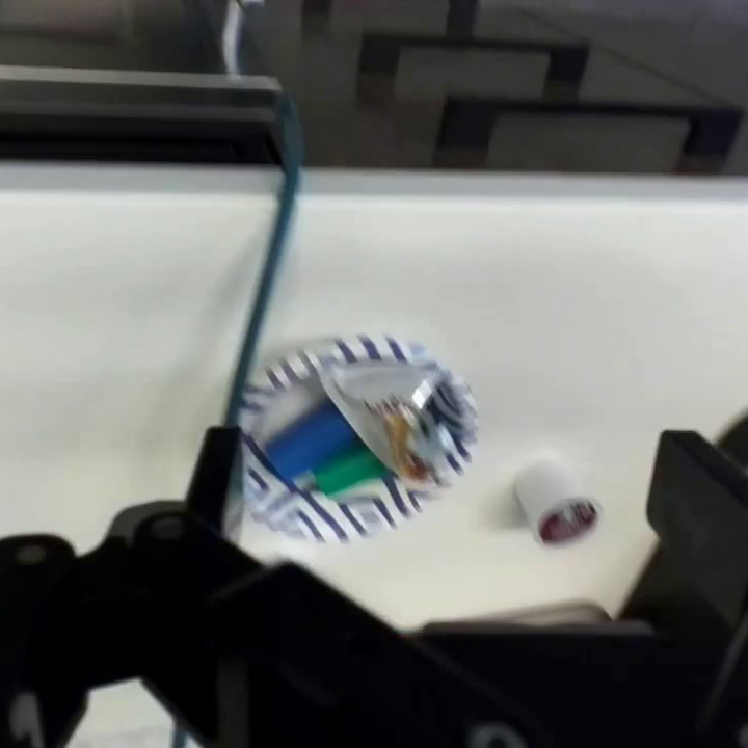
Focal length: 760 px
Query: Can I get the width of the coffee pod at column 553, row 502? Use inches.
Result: 1.5
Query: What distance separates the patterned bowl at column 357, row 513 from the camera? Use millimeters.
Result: 480
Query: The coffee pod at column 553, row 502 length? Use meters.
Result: 0.058
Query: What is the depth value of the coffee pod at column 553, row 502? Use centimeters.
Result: 48.8
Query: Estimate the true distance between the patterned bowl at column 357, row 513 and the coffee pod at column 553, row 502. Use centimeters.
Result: 12.6
